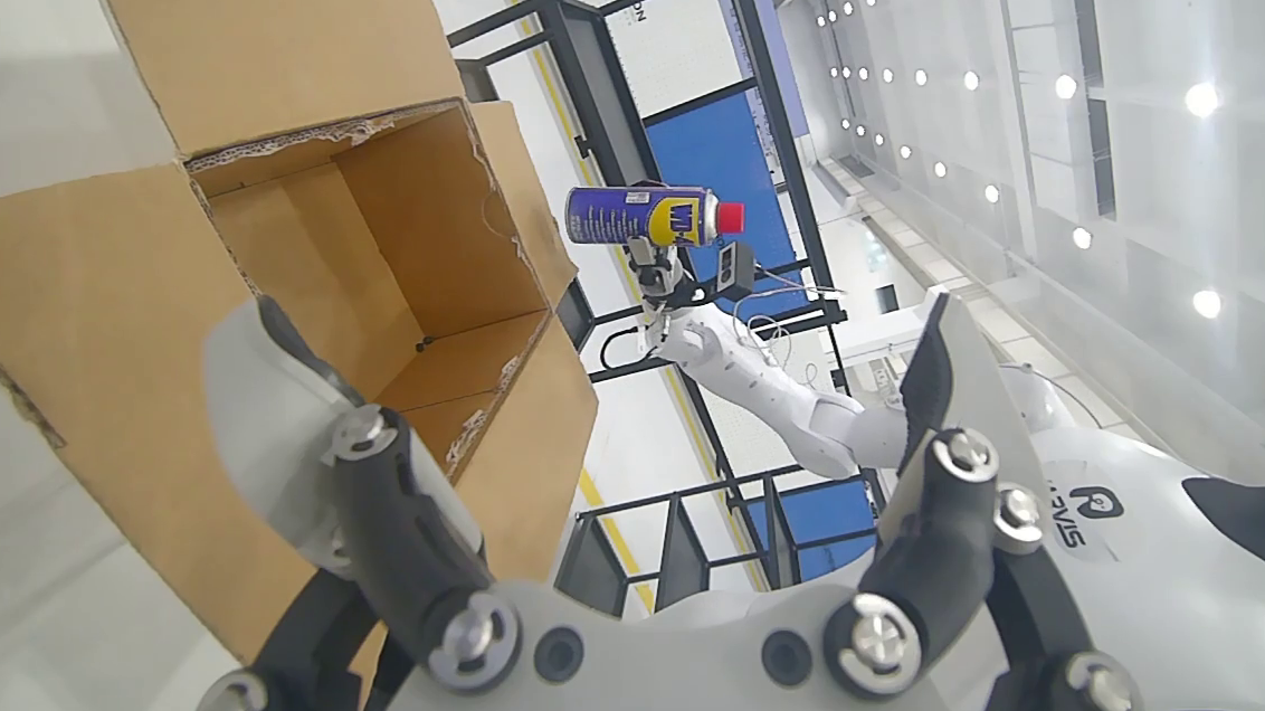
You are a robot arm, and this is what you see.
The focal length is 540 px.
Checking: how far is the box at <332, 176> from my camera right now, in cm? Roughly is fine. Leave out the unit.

52

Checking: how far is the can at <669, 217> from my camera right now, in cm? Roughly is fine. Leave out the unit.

58

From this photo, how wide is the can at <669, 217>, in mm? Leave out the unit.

61

